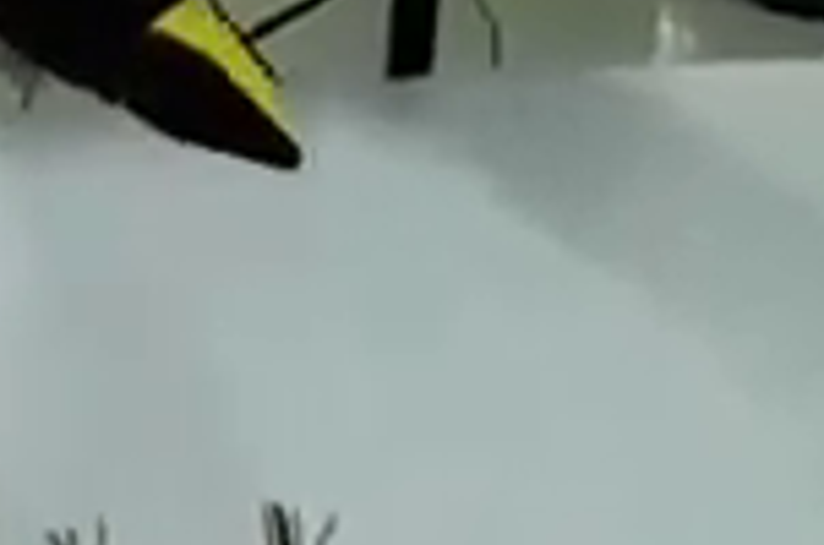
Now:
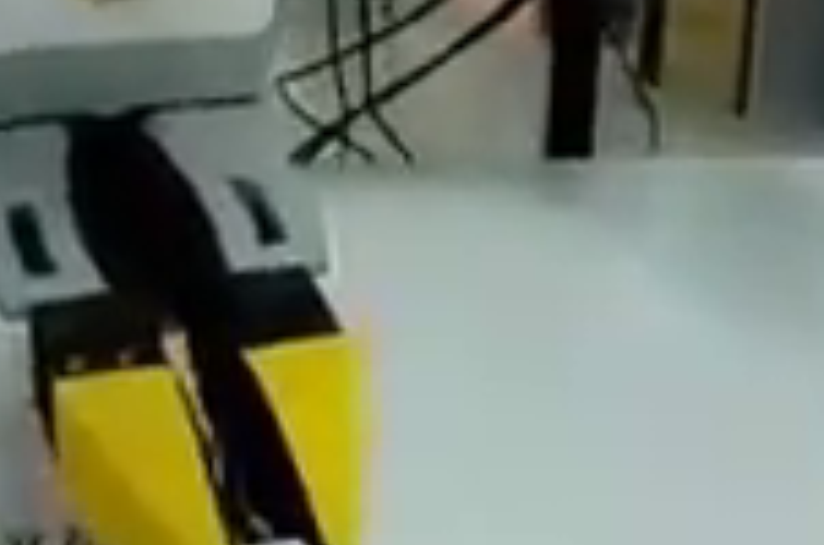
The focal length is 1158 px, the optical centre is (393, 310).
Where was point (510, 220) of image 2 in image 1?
[359, 146]
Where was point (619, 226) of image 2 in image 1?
[460, 147]
